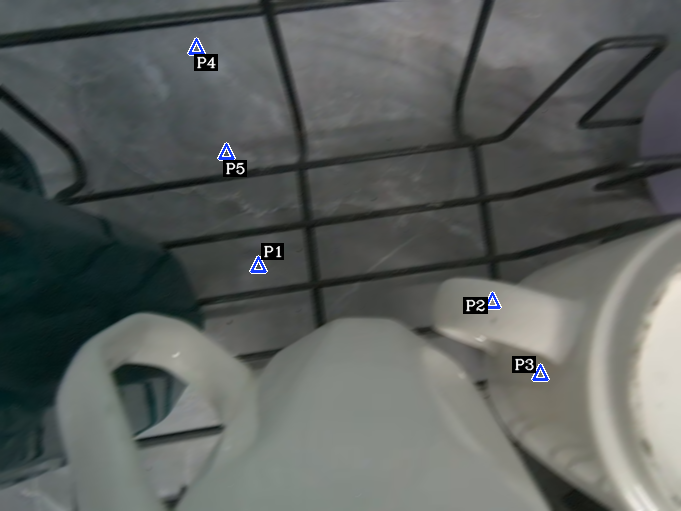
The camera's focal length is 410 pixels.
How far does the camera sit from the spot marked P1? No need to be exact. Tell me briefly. The spot marked P1 sits about 20cm away.
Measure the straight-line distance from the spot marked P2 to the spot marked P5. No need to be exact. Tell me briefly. My estimate is 16cm.
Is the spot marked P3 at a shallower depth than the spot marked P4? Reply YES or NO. YES
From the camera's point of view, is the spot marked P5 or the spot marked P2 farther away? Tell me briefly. The spot marked P5 is the more distant one.
